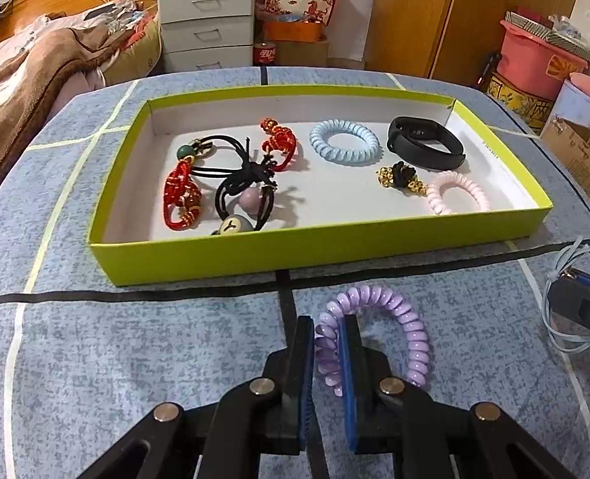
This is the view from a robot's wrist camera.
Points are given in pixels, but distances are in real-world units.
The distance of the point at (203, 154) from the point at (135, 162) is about 0.049 metres.
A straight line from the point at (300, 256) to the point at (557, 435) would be 0.170 metres long.
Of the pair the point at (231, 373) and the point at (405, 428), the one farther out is the point at (231, 373).
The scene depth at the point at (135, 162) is 0.186 metres.
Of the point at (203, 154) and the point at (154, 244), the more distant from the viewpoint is the point at (203, 154).
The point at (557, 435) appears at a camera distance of 0.094 metres.
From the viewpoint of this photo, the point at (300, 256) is 0.146 metres away.
